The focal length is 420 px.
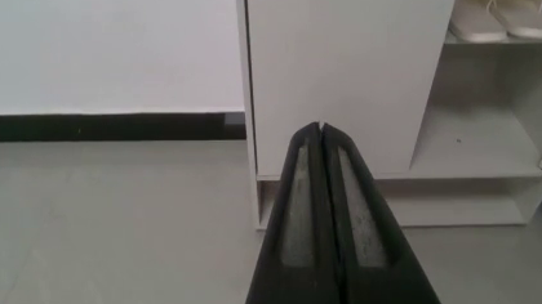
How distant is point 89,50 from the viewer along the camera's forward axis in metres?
0.80

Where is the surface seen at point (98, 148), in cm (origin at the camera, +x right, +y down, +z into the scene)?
(-36.8, -0.7, 91.5)

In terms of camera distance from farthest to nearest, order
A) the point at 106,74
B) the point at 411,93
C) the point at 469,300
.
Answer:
the point at 106,74 → the point at 469,300 → the point at 411,93

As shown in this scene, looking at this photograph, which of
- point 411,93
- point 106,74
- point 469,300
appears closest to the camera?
point 411,93

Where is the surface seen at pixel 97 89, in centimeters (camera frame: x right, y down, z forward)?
(-34.6, -12.5, 85.5)

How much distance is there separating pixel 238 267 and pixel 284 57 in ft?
1.24

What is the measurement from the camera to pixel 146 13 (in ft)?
2.47

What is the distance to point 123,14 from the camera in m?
0.75

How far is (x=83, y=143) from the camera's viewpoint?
92.8 cm

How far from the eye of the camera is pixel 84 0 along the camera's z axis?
0.74m

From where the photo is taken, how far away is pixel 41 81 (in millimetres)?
845

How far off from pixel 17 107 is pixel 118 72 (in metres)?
0.24

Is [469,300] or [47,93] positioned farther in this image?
[47,93]

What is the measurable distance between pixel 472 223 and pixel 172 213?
555 millimetres

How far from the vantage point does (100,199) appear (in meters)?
0.82

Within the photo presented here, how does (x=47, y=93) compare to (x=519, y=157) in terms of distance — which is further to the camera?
(x=47, y=93)

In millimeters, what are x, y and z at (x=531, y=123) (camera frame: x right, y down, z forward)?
(454, -51, 717)

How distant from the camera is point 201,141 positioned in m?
0.92

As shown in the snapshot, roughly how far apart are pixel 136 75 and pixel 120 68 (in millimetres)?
30

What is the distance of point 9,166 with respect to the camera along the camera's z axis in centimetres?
88.9

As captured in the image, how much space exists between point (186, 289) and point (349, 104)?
0.40 metres

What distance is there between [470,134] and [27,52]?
825 mm

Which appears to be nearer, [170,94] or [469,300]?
[469,300]
